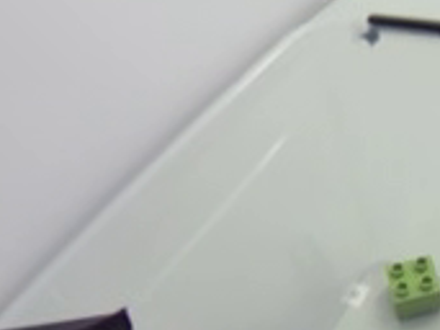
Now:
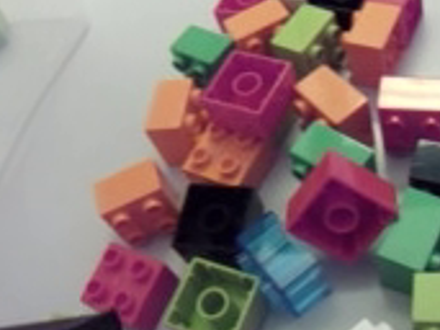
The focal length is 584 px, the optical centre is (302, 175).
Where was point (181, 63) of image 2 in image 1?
out of view
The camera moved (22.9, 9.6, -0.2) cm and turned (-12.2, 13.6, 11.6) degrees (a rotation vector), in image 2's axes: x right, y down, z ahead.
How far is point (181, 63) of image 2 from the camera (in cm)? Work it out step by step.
Match in image 1: out of view, so can't triangulate
Estimated depth ≈ 29.8 cm
